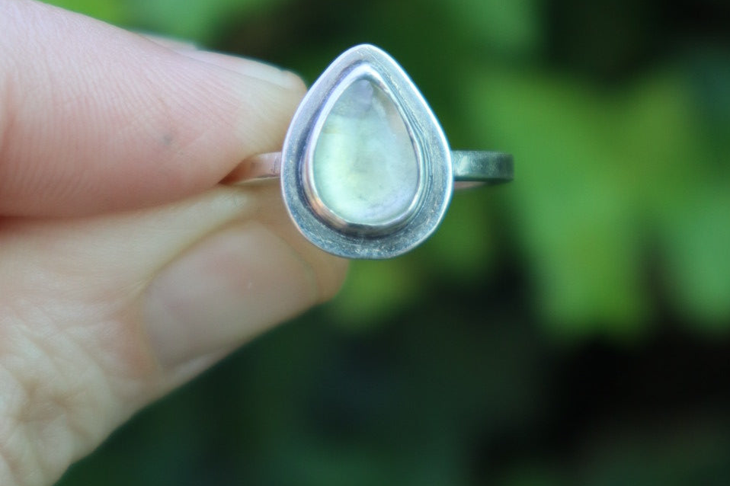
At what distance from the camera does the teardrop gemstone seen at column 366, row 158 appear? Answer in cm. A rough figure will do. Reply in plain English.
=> Its depth is about 13 centimetres.
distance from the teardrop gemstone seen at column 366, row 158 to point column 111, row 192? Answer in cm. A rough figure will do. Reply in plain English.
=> Around 2 centimetres.
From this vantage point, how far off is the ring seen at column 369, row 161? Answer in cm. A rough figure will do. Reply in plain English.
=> Around 13 centimetres.
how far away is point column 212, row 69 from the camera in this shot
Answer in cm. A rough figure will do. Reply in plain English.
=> 14 centimetres.
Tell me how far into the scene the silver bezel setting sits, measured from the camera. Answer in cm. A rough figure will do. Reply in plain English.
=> The depth is 13 centimetres.
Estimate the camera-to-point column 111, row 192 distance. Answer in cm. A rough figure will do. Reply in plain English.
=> Somewhere near 14 centimetres.
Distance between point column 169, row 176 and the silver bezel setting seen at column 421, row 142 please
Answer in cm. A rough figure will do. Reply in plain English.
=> It comes to 2 centimetres.
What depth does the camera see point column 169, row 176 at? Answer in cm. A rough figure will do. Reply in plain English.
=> I'd say 14 centimetres.
